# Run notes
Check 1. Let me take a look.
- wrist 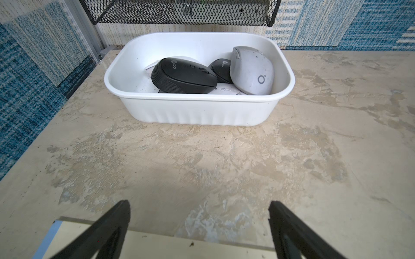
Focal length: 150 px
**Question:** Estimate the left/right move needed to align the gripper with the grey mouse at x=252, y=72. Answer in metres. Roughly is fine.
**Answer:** right by 0.07 metres

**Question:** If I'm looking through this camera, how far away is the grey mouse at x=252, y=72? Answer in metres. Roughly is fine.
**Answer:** 0.20 metres

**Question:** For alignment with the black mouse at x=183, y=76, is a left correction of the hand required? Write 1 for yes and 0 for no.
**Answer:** 1

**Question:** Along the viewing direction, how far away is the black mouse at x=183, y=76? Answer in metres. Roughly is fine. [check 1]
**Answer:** 0.20 metres

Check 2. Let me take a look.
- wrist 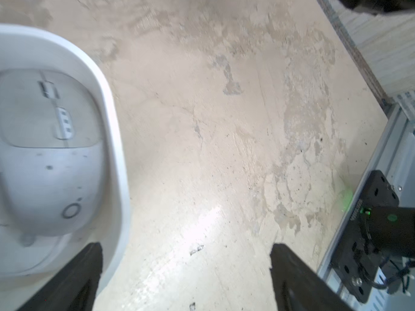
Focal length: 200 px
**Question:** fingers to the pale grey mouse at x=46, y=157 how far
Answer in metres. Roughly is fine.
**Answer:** 0.10 metres

